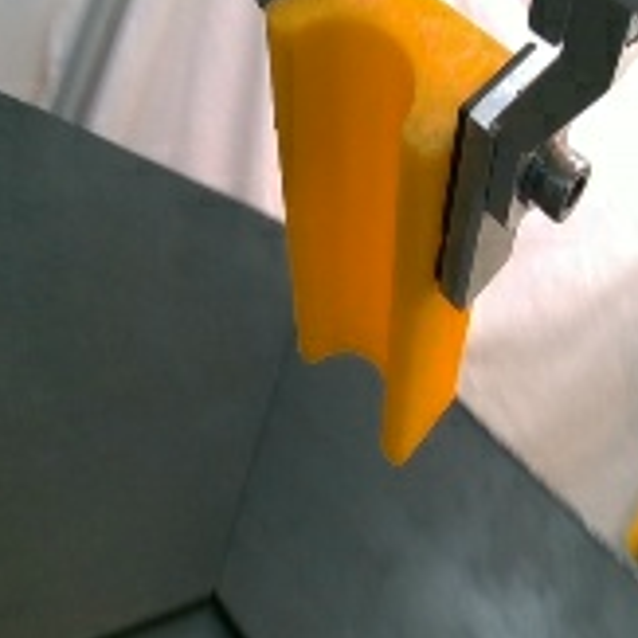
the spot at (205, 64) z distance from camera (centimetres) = 69.2
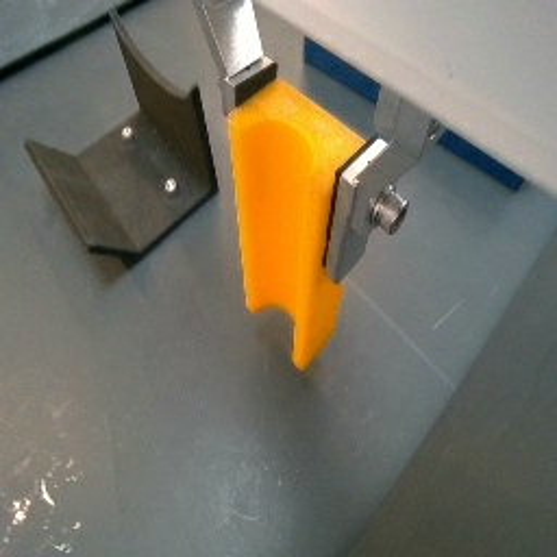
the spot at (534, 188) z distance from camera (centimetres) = 27.2
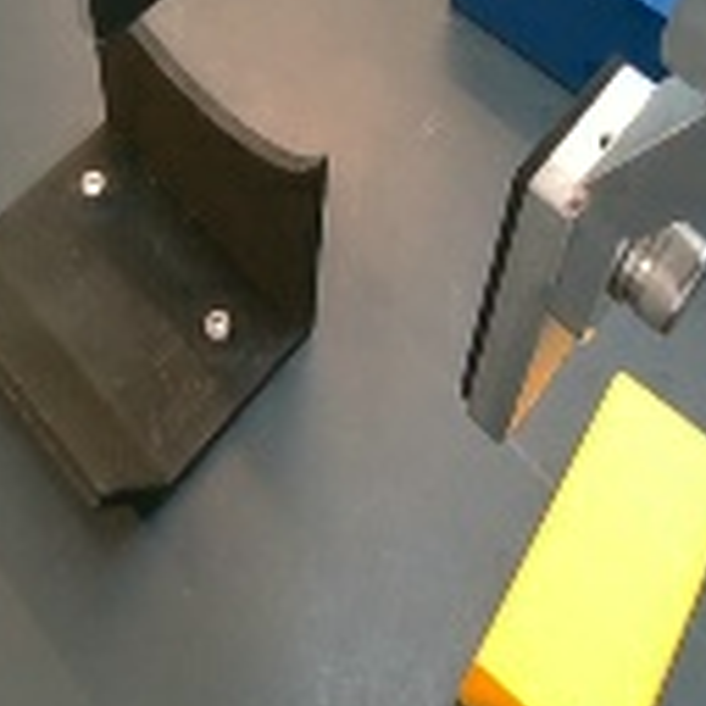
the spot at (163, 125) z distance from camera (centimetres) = 33.6
